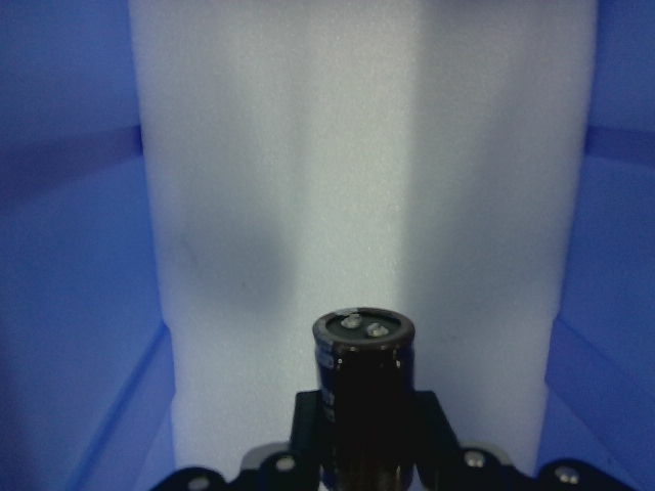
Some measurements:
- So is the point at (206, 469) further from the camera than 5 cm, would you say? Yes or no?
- yes
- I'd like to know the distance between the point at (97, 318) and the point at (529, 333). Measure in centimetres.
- 18.1 cm
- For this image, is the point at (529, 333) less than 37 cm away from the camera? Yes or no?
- yes
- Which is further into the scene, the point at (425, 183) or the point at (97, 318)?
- the point at (425, 183)
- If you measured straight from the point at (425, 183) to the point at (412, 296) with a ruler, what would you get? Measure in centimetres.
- 5.0 cm
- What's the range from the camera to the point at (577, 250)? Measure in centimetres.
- 20.1 cm
